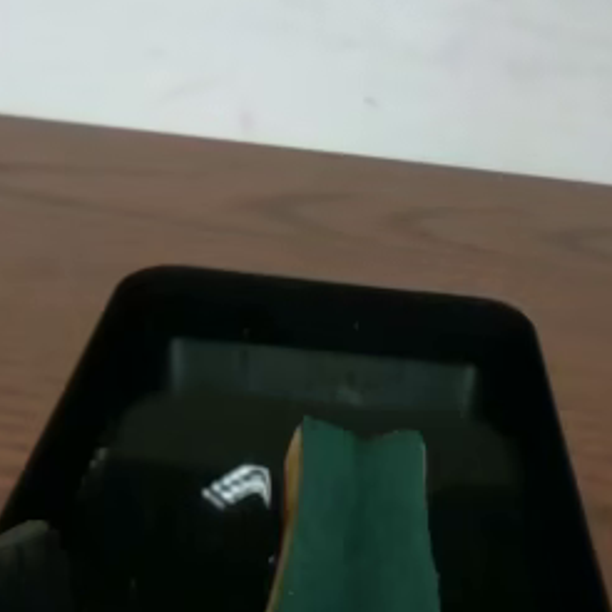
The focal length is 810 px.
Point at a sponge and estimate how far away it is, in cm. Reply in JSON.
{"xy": [354, 600], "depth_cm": 25.2}
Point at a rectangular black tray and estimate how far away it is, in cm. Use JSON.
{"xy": [227, 354], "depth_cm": 37.6}
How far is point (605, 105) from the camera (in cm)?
61.2
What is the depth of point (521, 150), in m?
0.63
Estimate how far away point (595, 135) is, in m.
0.62
